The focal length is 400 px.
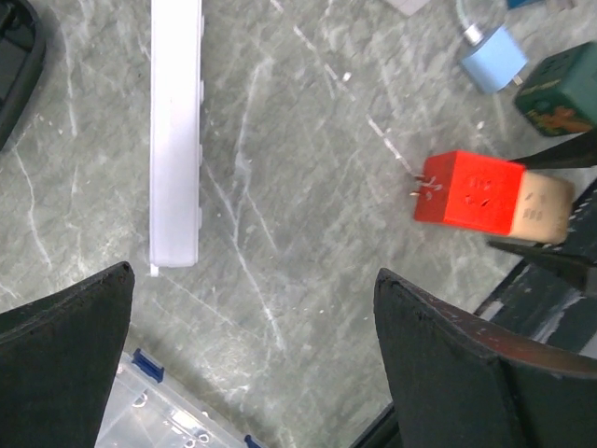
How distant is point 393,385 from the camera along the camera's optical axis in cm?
12.7

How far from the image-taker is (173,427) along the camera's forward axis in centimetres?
29.3

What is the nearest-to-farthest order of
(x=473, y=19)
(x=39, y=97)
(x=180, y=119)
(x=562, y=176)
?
1. (x=180, y=119)
2. (x=39, y=97)
3. (x=473, y=19)
4. (x=562, y=176)

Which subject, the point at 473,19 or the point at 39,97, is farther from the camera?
the point at 473,19

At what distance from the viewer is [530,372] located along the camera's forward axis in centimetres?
6.2

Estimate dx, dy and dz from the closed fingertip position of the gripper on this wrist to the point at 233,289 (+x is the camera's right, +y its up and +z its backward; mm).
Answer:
(-39, -38, -193)

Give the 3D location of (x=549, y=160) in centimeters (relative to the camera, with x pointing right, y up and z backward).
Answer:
(20.6, 5.2, -34.4)

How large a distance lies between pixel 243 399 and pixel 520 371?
1.067 ft

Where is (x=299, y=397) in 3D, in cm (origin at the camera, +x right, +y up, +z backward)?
(0.1, -15.7, -36.5)

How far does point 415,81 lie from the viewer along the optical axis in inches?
14.86

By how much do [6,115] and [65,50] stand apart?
0.070 m

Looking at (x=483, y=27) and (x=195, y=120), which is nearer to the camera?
(x=195, y=120)

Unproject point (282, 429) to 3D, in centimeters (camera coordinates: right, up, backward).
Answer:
(-1.5, -18.7, -36.2)

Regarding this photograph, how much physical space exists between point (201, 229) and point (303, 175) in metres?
0.099

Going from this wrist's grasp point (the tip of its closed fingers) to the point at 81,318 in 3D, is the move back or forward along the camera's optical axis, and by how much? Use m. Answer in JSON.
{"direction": "back", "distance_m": 0.046}

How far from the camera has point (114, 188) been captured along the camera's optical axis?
12.16 inches

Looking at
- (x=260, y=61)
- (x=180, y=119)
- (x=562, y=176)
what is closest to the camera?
(x=180, y=119)

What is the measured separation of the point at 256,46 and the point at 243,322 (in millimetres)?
234

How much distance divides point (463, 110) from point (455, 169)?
0.099 metres

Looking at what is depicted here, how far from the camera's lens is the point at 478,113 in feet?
1.307

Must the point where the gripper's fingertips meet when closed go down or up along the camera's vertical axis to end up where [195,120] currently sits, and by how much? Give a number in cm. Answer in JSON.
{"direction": "up", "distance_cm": 8.3}

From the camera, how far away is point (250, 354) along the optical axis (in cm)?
34.9

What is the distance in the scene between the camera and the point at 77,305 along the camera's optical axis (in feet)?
0.329

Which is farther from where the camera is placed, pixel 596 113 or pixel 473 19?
pixel 473 19

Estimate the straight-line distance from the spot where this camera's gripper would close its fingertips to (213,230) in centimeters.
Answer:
19.3

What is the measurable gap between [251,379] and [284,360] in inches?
1.30

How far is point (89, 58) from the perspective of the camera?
0.976 feet
